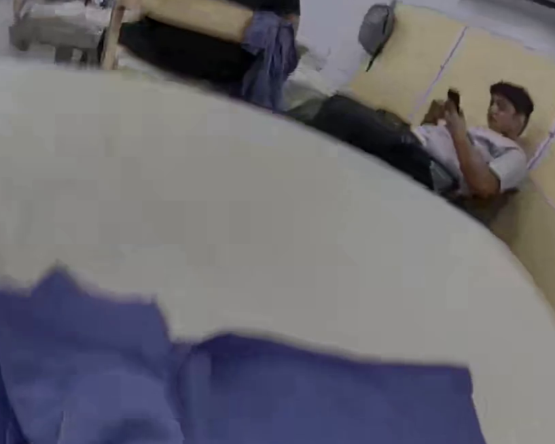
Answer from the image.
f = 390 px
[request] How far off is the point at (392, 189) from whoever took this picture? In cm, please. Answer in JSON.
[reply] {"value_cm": 93.7}
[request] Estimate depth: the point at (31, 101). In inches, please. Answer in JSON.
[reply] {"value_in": 19.9}
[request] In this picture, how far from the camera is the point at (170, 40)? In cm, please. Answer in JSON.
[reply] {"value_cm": 108.5}
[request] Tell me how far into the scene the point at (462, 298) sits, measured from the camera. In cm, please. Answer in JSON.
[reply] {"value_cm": 63.4}
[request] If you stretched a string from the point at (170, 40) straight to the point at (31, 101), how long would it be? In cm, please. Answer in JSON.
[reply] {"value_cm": 68.3}
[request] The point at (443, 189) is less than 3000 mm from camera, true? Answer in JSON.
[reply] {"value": true}
